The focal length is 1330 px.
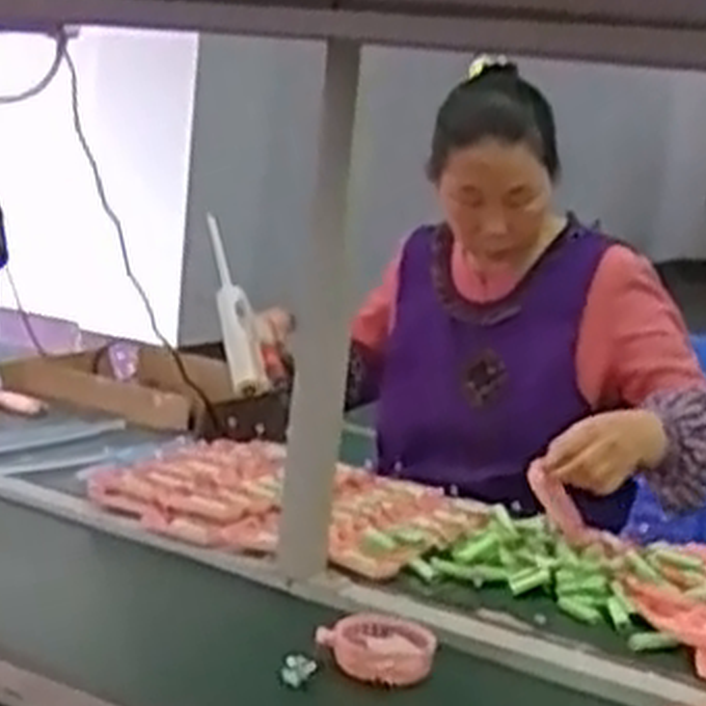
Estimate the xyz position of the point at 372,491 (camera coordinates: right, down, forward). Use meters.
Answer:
(0.022, 0.157, 1.513)

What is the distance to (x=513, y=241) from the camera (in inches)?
58.31

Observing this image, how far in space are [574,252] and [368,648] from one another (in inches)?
23.13

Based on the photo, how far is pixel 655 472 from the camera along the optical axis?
4.636 ft

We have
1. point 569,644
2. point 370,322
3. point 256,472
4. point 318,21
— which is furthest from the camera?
point 370,322

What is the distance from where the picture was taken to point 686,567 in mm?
1278

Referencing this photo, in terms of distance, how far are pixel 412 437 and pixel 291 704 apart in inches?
22.79

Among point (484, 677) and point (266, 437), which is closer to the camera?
point (484, 677)

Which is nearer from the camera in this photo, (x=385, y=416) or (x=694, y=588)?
(x=694, y=588)

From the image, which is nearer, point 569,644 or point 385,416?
point 569,644

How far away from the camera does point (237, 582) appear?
4.399 feet

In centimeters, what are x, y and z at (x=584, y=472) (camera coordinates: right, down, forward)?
(23.3, 12.0, 134.9)

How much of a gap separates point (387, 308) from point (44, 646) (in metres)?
0.596

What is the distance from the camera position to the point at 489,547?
135.3 cm

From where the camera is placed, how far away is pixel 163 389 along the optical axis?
187.2 centimetres

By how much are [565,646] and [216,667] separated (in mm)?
332

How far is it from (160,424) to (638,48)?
107.0 centimetres

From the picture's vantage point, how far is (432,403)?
5.385 feet

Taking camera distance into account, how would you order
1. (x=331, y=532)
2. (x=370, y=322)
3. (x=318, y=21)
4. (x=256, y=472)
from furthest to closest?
(x=370, y=322) → (x=256, y=472) → (x=331, y=532) → (x=318, y=21)

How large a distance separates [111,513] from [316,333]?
1.146 ft

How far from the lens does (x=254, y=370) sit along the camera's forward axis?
1.600 meters

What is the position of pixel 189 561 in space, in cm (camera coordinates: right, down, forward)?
(-16.9, 21.7, 137.5)

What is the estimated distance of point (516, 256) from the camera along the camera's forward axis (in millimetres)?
1516
